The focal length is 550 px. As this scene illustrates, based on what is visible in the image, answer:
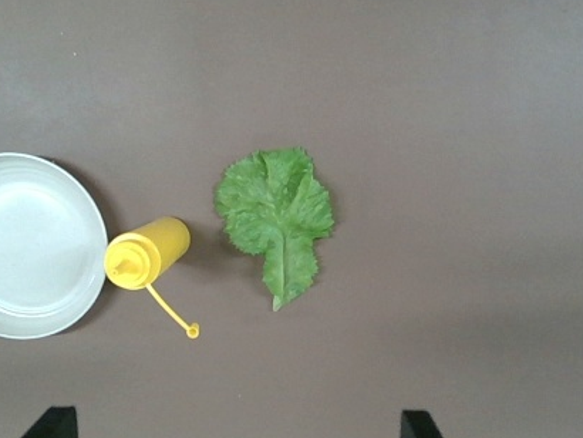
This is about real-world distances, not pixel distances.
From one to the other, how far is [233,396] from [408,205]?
28.6 cm

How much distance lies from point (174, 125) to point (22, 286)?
0.243 m

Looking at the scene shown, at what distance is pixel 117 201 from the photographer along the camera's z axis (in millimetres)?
587

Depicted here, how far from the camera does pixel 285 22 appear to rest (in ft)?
1.842

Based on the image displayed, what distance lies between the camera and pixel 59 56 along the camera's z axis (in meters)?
0.568

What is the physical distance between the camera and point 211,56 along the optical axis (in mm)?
566

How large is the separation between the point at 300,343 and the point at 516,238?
0.844 feet

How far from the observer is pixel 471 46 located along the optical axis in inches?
22.13

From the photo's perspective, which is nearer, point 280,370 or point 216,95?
point 216,95

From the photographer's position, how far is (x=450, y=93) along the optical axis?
0.568 m

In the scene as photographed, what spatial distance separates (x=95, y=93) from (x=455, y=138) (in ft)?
1.241

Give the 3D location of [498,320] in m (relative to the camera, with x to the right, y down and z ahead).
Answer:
(0.224, 0.110, 0.598)

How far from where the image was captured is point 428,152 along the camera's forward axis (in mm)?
576

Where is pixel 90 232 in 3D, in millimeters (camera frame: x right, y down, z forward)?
(-214, 14, 581)

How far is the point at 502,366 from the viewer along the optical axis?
604 mm

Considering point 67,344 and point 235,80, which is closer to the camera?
point 235,80

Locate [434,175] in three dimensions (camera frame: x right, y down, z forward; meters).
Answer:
(0.149, -0.045, 0.579)

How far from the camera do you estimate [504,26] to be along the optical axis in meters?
0.559

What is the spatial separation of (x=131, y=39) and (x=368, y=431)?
1.629ft

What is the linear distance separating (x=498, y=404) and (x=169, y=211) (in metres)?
0.419
